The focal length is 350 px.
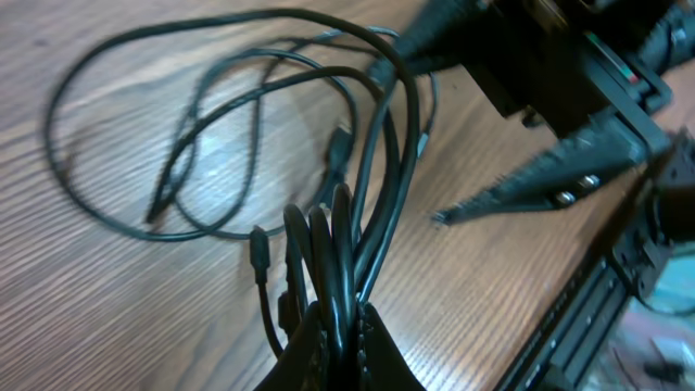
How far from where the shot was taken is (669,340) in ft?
4.015

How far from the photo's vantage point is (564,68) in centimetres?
16.8

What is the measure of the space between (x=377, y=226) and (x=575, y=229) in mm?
358

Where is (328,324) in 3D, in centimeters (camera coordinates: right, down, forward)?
(-0.5, 2.9, 7.9)

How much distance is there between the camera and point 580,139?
0.489 feet

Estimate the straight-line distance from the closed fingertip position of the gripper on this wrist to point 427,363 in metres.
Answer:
0.225

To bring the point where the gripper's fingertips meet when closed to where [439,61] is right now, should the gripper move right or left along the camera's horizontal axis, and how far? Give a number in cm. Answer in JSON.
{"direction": "right", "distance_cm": 5.6}

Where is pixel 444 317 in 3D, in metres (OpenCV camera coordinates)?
(0.081, 0.103, 0.298)

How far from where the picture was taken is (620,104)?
0.148 metres

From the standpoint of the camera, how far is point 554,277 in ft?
1.156

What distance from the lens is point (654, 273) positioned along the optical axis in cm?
36.7

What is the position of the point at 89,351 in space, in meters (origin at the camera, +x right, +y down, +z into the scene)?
(-0.151, 0.091, 0.204)

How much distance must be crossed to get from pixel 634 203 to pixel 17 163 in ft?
1.777

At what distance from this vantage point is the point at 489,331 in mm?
313

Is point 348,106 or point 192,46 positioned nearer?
point 192,46

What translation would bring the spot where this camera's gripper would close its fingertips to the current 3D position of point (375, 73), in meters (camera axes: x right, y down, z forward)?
(0.017, -0.108, 0.117)

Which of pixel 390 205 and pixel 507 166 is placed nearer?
pixel 390 205

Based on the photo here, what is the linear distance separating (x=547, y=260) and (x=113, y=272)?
371 mm

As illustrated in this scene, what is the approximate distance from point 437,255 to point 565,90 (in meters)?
0.170

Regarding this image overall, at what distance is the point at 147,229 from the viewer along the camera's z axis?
22.4cm

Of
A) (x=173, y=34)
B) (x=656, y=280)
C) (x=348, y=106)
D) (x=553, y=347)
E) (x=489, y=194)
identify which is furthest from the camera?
(x=656, y=280)

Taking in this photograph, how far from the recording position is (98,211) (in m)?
0.215

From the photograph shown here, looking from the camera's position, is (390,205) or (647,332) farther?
(647,332)

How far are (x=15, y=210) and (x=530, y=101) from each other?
30.0cm

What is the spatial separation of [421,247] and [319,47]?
187 millimetres

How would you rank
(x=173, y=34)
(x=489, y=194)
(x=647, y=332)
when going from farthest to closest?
(x=647, y=332), (x=173, y=34), (x=489, y=194)

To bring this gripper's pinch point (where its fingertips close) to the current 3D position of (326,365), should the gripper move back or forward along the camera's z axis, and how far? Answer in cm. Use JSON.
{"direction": "back", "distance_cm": 1.7}
